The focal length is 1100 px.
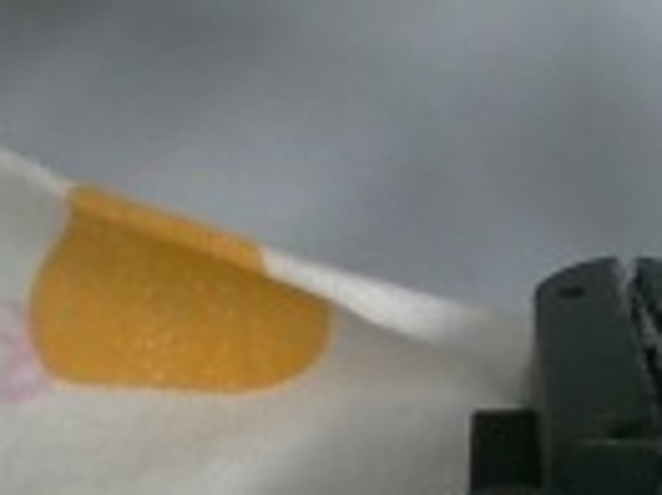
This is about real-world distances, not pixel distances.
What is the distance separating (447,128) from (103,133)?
5.3cm

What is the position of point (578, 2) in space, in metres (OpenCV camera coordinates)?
(0.046, -0.046, 0.201)

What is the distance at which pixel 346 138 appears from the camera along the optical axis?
0.171m

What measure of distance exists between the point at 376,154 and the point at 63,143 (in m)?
0.045

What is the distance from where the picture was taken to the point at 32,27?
0.545 feet

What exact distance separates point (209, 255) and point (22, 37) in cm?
4.3

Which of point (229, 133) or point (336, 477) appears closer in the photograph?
point (336, 477)

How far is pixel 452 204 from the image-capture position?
171mm

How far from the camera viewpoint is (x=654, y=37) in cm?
20.2

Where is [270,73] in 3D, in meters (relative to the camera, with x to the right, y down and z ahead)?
(-0.008, -0.027, 0.174)

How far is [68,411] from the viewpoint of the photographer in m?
0.140

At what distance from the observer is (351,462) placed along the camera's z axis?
0.139 m

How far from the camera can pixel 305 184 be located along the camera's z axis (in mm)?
165

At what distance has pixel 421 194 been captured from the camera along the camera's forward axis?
0.558 ft

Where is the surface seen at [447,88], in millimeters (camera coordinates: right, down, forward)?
(20, -26, 182)

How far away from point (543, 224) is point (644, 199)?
0.021m

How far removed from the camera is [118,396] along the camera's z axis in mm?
142

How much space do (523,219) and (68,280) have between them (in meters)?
0.069

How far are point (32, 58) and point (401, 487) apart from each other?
0.080 m
